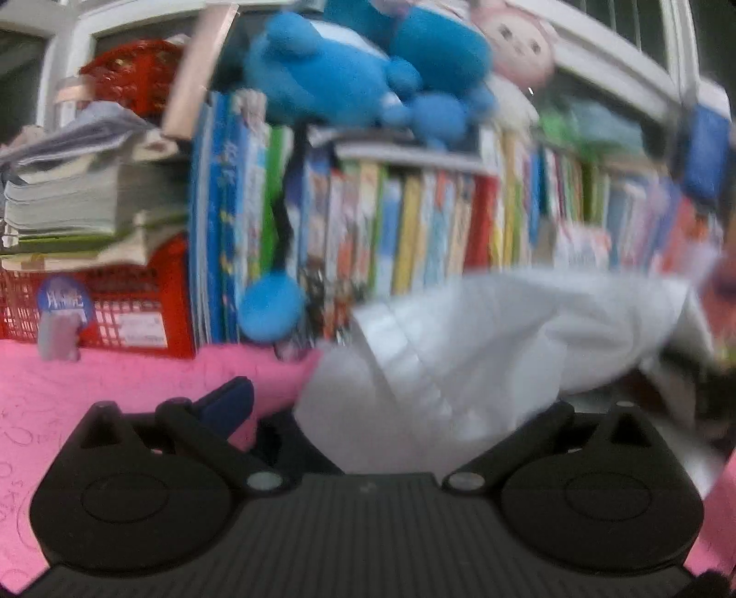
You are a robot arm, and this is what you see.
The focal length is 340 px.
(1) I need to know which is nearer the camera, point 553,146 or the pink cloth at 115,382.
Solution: The pink cloth at 115,382.
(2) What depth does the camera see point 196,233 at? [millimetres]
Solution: 325 millimetres.
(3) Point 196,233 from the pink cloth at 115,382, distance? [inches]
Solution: 7.2 inches.
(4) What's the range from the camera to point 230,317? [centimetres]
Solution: 37.0 centimetres.
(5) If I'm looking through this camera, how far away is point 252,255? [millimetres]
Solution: 355 millimetres.
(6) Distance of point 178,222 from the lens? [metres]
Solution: 0.315 metres.
